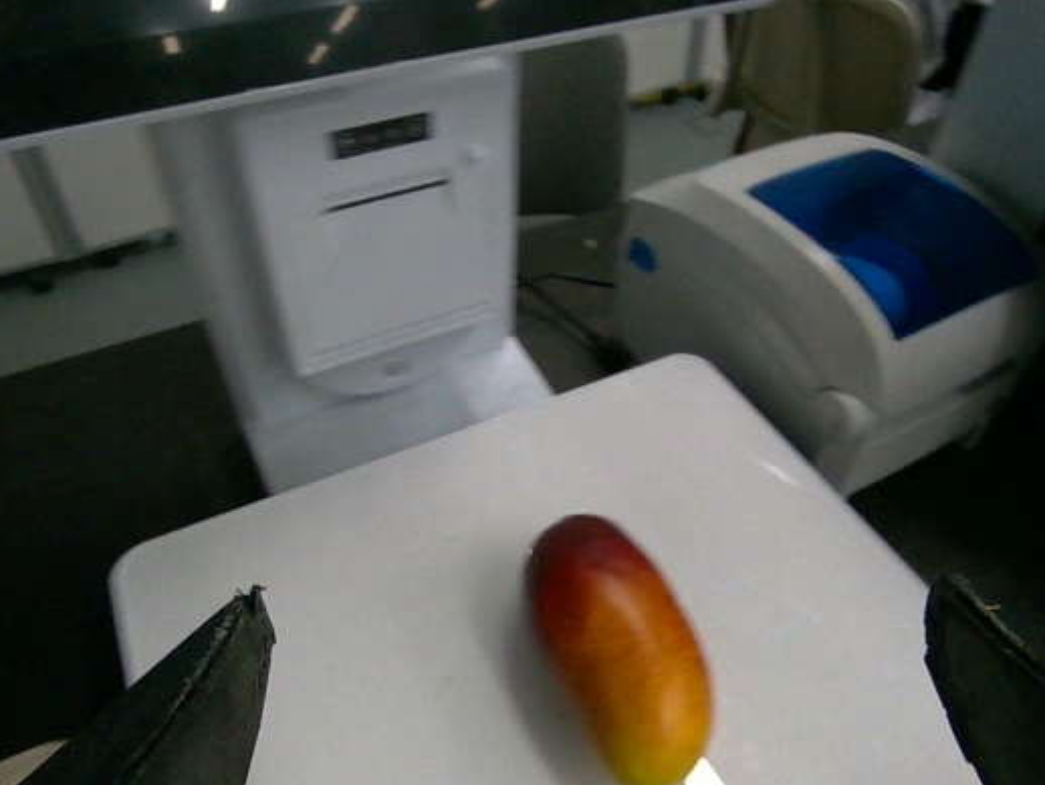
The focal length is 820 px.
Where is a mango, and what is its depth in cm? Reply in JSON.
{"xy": [618, 638], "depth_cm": 30.9}
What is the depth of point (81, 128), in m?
0.28
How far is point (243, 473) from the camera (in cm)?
52.9
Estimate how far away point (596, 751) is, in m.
0.33
